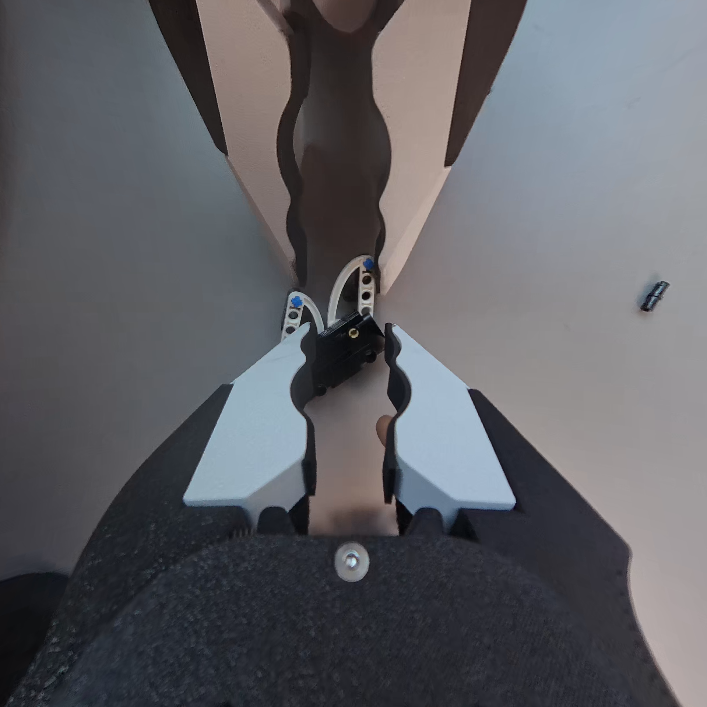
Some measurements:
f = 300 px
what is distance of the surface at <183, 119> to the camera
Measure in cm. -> 15.0 centimetres
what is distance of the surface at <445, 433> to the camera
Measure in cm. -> 7.8 centimetres
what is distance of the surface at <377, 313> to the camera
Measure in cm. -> 16.2 centimetres
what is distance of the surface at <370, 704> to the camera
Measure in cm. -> 3.6 centimetres
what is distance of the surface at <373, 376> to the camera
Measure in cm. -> 16.6 centimetres
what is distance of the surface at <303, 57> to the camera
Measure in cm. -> 9.3 centimetres
